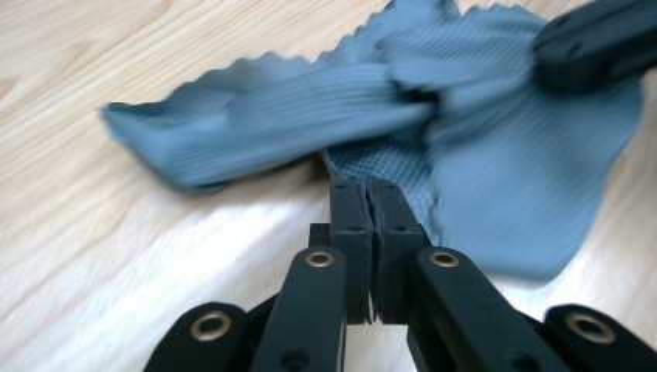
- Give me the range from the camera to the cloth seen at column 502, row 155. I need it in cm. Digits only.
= 11.8
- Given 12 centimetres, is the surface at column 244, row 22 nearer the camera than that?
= no
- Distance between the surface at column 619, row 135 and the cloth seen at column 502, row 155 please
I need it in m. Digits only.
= 0.035
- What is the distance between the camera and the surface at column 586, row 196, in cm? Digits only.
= 10.9
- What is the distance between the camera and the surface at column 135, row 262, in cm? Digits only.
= 12.6
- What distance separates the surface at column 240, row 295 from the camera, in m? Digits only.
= 0.124
